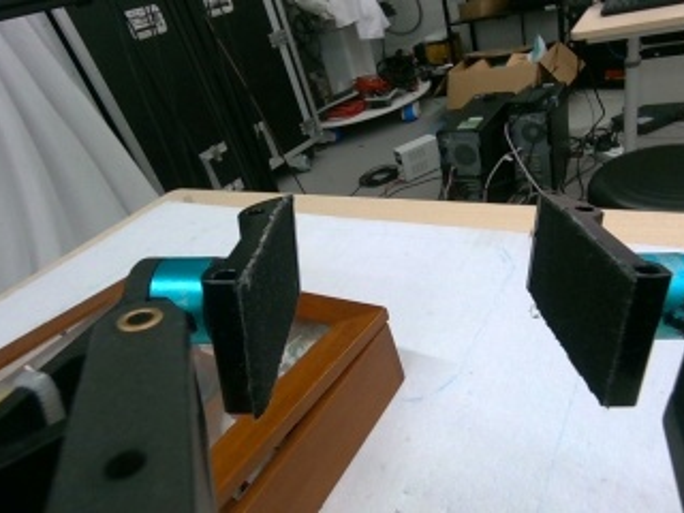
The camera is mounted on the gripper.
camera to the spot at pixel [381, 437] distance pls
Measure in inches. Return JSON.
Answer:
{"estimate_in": 11.1}
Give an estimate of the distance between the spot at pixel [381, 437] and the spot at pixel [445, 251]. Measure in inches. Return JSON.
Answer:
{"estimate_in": 7.7}
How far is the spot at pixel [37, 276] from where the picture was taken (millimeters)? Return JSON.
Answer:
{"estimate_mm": 670}
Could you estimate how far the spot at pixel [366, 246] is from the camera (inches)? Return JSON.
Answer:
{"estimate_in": 18.6}
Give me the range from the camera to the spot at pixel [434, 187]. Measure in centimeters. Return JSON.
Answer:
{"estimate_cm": 211.5}
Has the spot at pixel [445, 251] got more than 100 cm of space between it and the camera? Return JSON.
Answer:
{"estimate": false}
